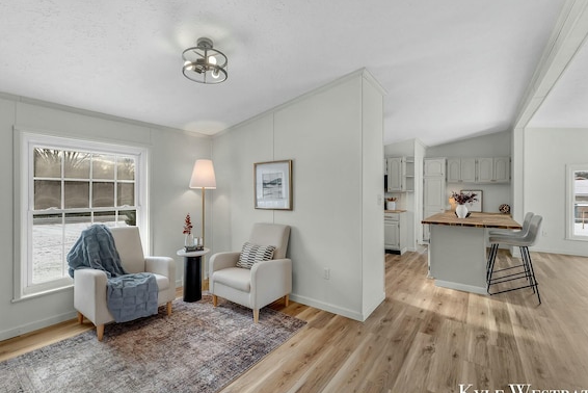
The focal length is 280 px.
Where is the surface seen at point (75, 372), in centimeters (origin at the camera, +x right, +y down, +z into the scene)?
(-162, 130, 199)

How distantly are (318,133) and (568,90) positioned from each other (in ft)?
11.8

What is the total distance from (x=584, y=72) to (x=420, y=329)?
348 centimetres

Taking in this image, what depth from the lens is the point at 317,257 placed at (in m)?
3.23

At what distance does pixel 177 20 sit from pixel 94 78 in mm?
1142

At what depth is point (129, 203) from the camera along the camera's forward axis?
11.5 ft

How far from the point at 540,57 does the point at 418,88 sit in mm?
1196

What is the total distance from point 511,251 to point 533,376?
4834mm

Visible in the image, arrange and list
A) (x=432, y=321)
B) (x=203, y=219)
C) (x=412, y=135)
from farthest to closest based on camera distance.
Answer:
1. (x=412, y=135)
2. (x=203, y=219)
3. (x=432, y=321)

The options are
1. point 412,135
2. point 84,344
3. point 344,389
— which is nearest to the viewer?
point 344,389

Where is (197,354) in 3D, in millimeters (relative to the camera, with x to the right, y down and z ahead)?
(-796, 1293, 2263)

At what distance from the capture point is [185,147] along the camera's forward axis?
13.1 feet

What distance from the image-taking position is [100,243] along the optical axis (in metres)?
2.83

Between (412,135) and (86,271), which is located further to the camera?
(412,135)

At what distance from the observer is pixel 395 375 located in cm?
205

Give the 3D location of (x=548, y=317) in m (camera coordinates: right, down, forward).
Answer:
(2.63, 1.26, 3.02)

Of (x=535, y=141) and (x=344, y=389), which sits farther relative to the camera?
(x=535, y=141)

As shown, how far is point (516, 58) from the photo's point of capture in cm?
304

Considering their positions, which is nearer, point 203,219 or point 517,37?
point 517,37

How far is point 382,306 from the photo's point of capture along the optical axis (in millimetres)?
3289

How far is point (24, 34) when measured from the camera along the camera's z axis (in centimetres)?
176

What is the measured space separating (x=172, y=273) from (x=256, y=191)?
144 cm

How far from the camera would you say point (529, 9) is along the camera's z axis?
218 centimetres
